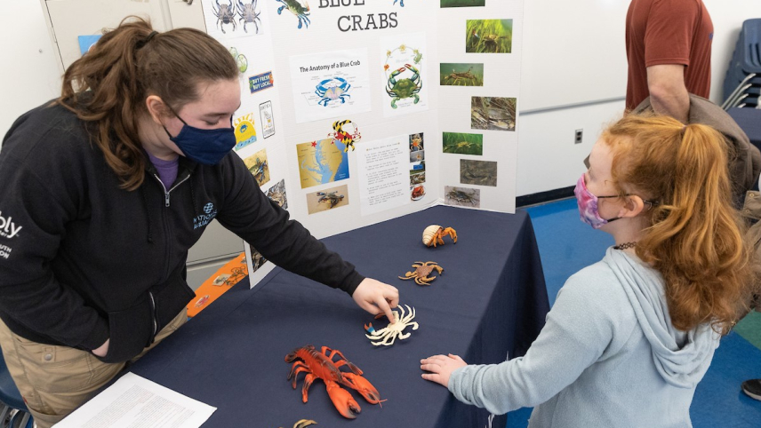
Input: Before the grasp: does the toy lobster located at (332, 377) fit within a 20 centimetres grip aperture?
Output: yes
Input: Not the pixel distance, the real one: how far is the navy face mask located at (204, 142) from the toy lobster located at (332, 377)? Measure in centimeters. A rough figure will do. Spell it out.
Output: fifty-two centimetres
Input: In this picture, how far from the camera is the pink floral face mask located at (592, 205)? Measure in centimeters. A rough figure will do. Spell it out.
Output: one hundred thirty-two centimetres
